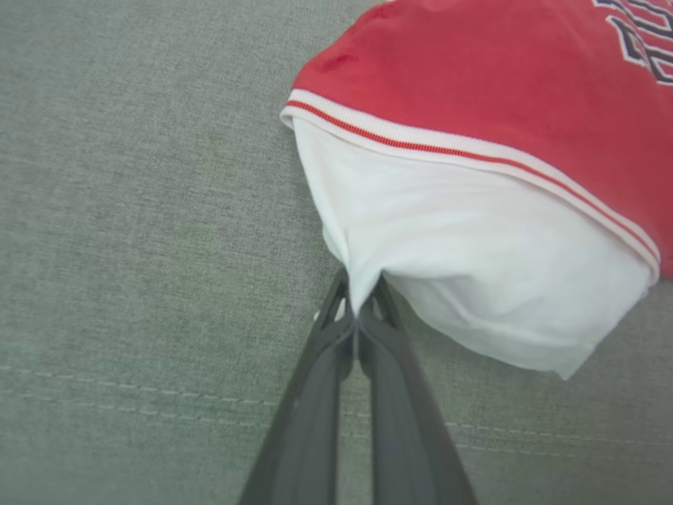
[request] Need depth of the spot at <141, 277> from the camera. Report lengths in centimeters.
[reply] around 12.0 centimeters
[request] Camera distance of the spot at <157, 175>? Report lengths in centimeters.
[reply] around 13.2 centimeters
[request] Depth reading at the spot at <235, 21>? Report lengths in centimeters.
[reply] around 17.9 centimeters
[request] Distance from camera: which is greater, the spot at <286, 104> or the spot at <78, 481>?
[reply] the spot at <286, 104>
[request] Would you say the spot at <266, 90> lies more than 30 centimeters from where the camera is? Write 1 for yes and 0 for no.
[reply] 0
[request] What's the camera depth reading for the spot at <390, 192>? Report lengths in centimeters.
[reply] around 13.3 centimeters
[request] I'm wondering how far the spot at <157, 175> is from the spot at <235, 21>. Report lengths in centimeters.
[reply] around 10.3 centimeters
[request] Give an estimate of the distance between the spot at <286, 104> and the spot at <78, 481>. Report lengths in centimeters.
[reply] around 15.9 centimeters
